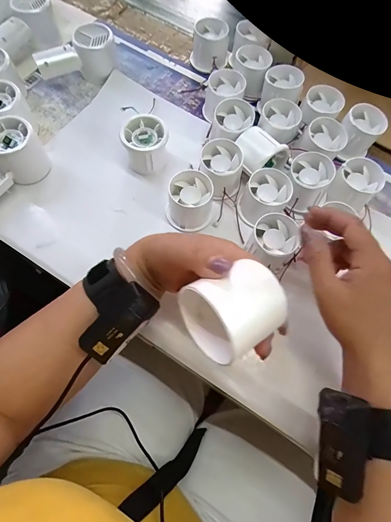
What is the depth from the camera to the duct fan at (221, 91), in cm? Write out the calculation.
Edges: (211, 73), (211, 122)
Real span across the view ≈ 6.9 cm
Span in the image = 122 - 73 = 49 px
Focal length ≈ 300 px
Depth = focal length · real span / span in the image = 300 · 6.9 / 49 = 42.2 cm
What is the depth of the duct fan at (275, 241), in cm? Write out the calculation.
Edges: (290, 217), (260, 262)
Real span across the view ≈ 6.2 cm
Span in the image = √((290 - 260)² + (262 - 217)²) = 54 px
Depth = focal length · real span / span in the image = 300 · 6.2 / 54 = 34.4 cm
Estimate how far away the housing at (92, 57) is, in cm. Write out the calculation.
Edges: (83, 24), (102, 84)
Real span across the view ≈ 9.1 cm
Span in the image = √((102 - 83)² + (84 - 24)²) = 63 px
Depth = focal length · real span / span in the image = 300 · 9.1 / 63 = 43.3 cm
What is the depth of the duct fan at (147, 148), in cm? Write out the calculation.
Edges: (145, 113), (145, 175)
Real span across the view ≈ 7.9 cm
Span in the image = 175 - 113 = 62 px
Depth = focal length · real span / span in the image = 300 · 7.9 / 62 = 38.2 cm
